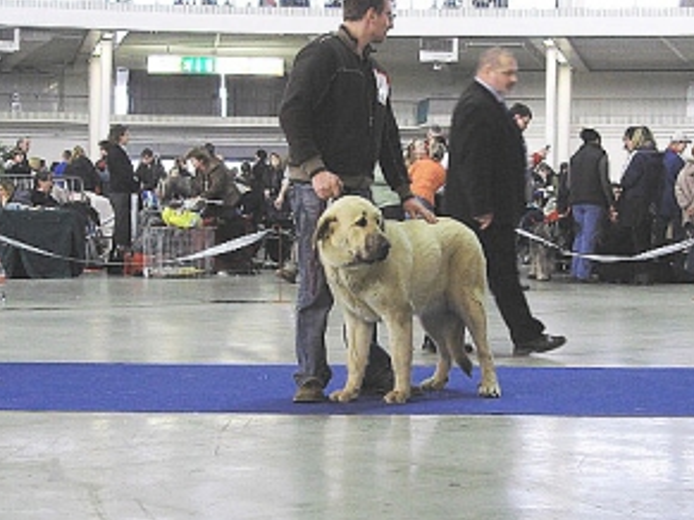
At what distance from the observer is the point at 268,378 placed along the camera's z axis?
7563mm

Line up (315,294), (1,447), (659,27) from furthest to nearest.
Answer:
(659,27) > (315,294) > (1,447)

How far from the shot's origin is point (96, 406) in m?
6.43

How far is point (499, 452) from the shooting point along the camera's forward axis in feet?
17.4

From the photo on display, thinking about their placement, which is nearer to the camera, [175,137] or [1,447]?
[1,447]

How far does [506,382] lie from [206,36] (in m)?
39.0

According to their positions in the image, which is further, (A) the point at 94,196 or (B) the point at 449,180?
(A) the point at 94,196

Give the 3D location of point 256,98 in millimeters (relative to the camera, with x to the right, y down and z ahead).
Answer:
(-2668, -4739, 47999)

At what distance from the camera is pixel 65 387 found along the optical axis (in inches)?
279

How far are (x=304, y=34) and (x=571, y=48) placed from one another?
7.66m

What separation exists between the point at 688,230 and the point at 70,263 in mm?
6823

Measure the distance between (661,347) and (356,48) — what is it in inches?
142

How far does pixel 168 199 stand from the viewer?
20.0m

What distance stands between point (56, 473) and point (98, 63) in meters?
37.1

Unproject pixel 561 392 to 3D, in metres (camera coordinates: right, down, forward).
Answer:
(0.92, 0.57, 7.00)

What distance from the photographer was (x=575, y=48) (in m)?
44.2

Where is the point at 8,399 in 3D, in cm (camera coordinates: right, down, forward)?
(-138, 57, 663)

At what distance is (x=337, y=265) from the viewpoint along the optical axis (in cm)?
606

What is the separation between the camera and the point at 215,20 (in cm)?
3882

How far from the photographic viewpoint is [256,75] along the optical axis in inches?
1872

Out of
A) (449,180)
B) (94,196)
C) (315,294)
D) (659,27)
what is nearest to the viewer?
(315,294)

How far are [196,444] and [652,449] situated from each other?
151 cm

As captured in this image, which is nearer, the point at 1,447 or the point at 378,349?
the point at 1,447
